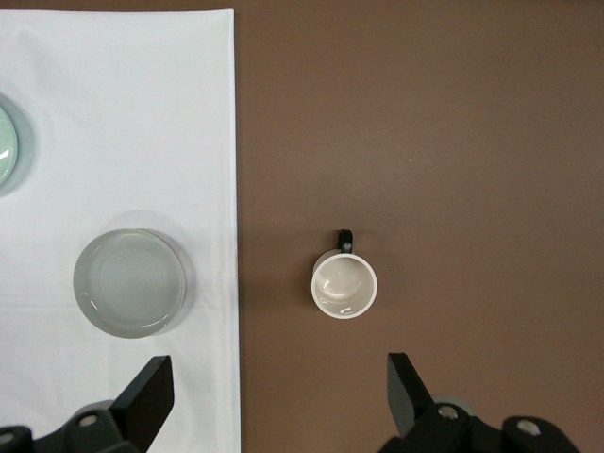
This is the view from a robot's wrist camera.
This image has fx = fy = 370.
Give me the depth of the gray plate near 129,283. 24.0 in
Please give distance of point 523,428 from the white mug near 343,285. 20.1 in
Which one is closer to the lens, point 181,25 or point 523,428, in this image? point 523,428
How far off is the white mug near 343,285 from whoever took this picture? 23.8 in
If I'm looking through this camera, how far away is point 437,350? 24.3 in
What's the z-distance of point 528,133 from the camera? 23.0 in
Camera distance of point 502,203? 23.4 in
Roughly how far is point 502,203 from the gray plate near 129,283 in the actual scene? 24.9 in
